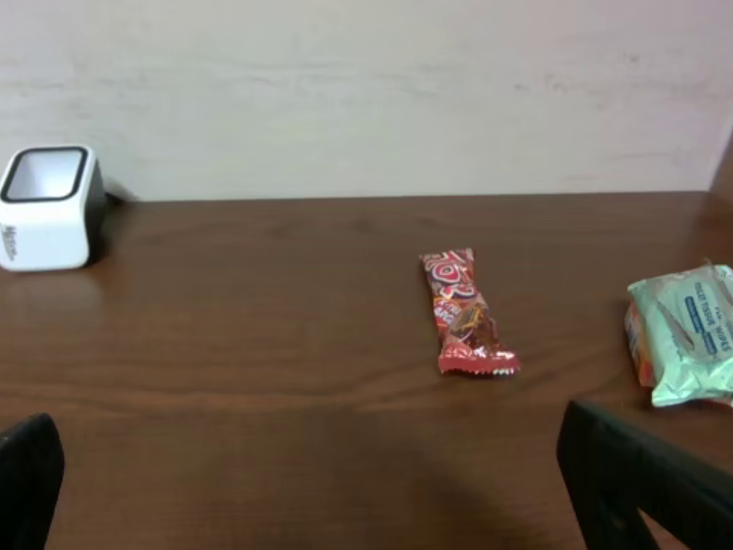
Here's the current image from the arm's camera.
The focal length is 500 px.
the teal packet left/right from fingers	right: 255 millimetres
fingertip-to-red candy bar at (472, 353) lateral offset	right: 117 millimetres
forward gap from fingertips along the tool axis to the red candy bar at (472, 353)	213 millimetres
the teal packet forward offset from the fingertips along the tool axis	184 millimetres
